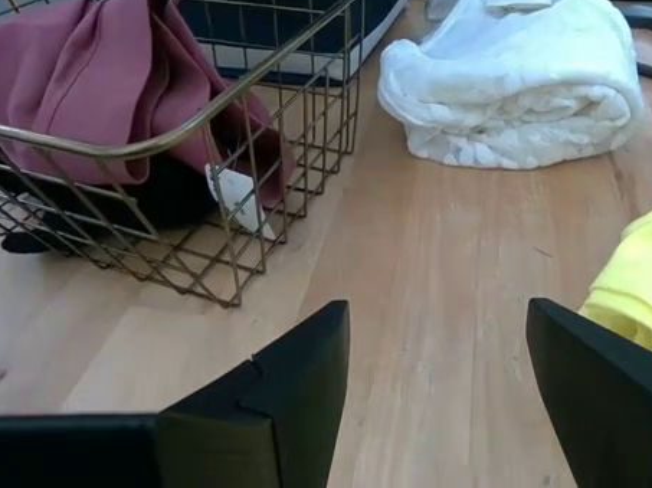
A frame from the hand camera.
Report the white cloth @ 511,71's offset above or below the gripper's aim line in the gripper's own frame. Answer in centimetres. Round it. up by 5
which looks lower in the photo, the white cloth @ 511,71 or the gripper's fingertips the gripper's fingertips
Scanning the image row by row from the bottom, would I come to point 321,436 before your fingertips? yes
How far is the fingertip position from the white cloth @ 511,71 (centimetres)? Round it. 23
